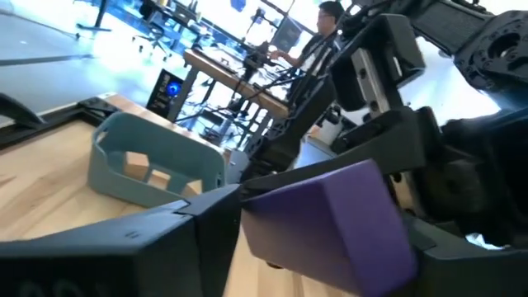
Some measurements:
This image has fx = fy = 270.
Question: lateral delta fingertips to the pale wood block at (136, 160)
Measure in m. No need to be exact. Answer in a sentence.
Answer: The left/right gap between the gripper fingers and the pale wood block at (136, 160) measures 0.20 metres to the left.

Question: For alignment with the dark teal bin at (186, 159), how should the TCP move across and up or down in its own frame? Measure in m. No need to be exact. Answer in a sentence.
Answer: The in-plane displacement from the gripper axis to the dark teal bin at (186, 159) amounts to 0.16 metres to the left and 0.13 metres down.

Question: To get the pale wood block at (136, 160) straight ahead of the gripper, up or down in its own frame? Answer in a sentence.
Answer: In the gripper's frame, the vertical direction toward the pale wood block at (136, 160) is down.

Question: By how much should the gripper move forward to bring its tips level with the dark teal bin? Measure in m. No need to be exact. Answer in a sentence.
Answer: The gripper's remaining advance to be level with the dark teal bin is 0.37 metres.

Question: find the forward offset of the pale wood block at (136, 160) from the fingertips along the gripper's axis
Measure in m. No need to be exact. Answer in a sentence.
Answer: Moving straight along its axis, the tool tip reaches the level of the pale wood block at (136, 160) after 0.27 metres.

